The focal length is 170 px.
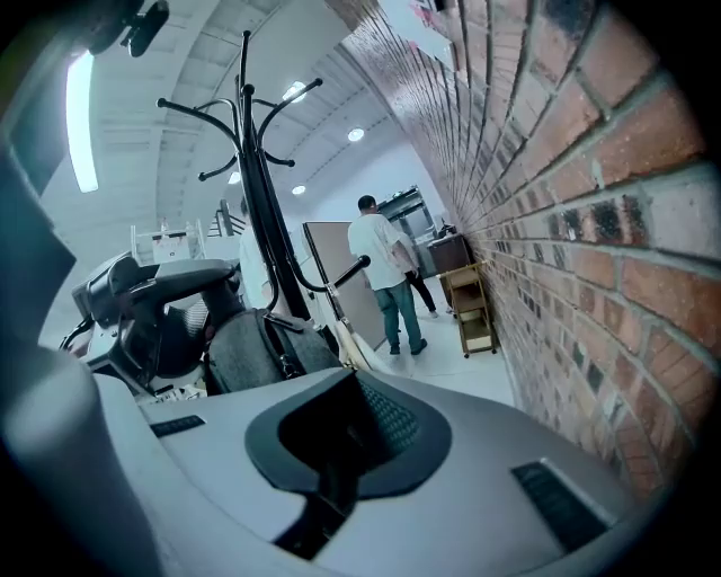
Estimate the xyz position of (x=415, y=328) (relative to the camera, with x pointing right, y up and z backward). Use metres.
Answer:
(0.556, -0.423, -1.671)

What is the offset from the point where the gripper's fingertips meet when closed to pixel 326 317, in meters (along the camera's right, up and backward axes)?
(-0.396, -0.297, -1.835)

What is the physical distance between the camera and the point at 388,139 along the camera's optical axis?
4.462 meters

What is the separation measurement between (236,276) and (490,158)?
0.629m

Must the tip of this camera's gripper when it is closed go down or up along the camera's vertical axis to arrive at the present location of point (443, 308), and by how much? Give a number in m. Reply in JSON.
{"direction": "down", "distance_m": 0.289}

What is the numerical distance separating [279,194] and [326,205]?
73.53 inches

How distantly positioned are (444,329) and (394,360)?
0.730 metres

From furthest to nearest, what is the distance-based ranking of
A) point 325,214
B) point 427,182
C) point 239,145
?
point 325,214 → point 427,182 → point 239,145

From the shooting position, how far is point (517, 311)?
593 millimetres

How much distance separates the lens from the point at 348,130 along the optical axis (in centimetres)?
416.1

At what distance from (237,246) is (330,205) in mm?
3475

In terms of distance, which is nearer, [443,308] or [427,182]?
[443,308]

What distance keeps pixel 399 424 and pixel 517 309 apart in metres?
0.848

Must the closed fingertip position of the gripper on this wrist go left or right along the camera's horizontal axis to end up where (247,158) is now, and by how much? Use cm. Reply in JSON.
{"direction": "left", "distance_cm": 21.1}

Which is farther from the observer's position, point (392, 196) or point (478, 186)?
point (392, 196)

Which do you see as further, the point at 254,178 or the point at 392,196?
the point at 392,196

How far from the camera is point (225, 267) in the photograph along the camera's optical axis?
0.142 metres

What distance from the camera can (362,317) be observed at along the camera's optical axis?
2137 mm

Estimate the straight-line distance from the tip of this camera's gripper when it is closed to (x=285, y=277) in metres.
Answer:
0.210

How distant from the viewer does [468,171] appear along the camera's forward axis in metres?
0.617

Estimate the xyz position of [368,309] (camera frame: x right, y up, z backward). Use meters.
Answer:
(0.110, -0.298, -2.264)

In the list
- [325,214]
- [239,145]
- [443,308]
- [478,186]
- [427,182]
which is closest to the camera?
[239,145]

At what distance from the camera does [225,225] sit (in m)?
3.432

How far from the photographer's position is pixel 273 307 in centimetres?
24.8

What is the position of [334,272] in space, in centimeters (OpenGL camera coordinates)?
(-31.1, 17.5, -195.7)

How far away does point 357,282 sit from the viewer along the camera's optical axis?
221.2cm

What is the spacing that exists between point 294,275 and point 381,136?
652.1cm
